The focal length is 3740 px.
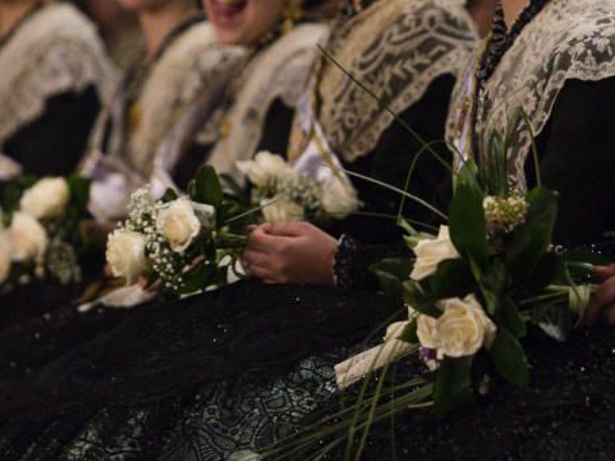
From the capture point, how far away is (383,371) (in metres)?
5.29

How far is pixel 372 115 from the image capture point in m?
7.15

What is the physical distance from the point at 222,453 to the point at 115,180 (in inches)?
126

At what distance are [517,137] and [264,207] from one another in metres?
0.77

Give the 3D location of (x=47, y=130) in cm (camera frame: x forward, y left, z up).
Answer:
(982, 68, 26)

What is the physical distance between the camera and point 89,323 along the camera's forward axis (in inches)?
281

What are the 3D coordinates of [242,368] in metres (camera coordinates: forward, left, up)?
(5.85, 0.10, -0.22)

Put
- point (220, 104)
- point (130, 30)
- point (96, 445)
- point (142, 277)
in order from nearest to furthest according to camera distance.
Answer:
point (96, 445), point (142, 277), point (220, 104), point (130, 30)

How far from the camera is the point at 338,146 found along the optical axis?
7.20 meters

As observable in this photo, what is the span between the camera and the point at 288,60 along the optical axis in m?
8.03

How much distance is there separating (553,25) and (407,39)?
104 centimetres

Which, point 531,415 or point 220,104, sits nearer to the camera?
point 531,415

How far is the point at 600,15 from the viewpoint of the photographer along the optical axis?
6.00 m

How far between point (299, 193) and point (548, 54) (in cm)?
95

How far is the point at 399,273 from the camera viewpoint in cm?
524

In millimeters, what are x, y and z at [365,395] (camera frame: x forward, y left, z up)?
(5338, -83, -235)

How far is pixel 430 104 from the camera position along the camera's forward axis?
7.03 meters

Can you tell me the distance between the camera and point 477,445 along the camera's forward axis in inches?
193

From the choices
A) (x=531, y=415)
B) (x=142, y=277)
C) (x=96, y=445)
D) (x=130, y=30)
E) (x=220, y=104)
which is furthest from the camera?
(x=130, y=30)

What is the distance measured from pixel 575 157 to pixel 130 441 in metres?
0.83

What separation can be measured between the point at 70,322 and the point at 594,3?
5.09ft

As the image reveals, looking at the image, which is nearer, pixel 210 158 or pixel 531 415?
pixel 531 415

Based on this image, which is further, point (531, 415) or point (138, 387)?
point (138, 387)
